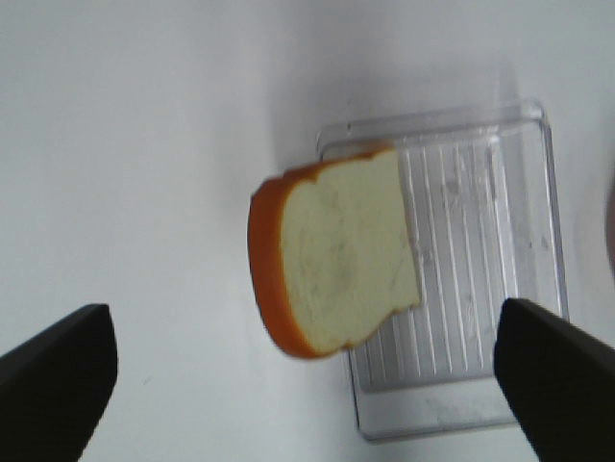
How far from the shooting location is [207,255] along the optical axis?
0.324 meters

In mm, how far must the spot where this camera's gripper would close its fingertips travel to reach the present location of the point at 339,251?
120

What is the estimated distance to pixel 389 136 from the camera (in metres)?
0.319

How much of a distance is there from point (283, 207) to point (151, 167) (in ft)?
0.477

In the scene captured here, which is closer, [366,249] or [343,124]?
[366,249]

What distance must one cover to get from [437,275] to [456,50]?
0.152 meters

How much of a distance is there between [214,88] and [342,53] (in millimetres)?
88

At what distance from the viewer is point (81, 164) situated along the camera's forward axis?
12.47 inches

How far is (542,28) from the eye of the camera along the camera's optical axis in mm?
317

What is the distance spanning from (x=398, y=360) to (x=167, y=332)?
0.528ft

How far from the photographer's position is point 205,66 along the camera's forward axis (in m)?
0.313

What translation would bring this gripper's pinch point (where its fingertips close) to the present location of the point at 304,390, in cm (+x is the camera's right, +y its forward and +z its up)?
(-0.1, 21.3, -9.4)

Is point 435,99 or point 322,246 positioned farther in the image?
point 435,99

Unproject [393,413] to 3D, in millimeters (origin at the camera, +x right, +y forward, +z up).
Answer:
(62, 336, -143)

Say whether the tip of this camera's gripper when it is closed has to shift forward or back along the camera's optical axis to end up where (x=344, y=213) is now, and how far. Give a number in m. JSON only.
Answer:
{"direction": "forward", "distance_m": 0.123}

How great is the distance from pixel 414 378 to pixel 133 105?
26.7 centimetres

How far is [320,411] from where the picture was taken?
335 mm

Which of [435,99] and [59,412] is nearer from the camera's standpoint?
[59,412]

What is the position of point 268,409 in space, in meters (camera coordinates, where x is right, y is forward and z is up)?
(-0.026, 0.334, -0.140)

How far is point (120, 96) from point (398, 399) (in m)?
0.280

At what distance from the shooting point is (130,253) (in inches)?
12.70

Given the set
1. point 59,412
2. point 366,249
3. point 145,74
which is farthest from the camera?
point 145,74

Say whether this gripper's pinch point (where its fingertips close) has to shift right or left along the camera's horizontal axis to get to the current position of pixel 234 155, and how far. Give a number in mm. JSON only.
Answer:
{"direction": "left", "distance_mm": 48}

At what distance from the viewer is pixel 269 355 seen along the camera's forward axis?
1.086 ft

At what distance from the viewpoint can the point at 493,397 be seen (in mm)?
336

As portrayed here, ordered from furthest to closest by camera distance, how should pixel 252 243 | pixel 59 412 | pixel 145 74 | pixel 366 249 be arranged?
1. pixel 145 74
2. pixel 366 249
3. pixel 252 243
4. pixel 59 412

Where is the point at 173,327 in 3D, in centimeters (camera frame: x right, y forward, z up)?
(-9.1, 32.8, -8.1)
